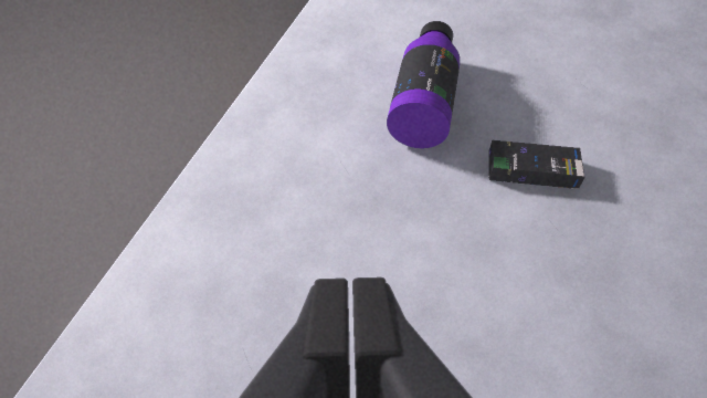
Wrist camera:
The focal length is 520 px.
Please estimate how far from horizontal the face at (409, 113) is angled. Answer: 90°
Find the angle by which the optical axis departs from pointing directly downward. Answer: 37°
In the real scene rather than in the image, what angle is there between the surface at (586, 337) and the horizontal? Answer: 0°
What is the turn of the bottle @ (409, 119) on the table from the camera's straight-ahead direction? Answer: 14°
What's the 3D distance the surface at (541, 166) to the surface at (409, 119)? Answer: 10.6 cm
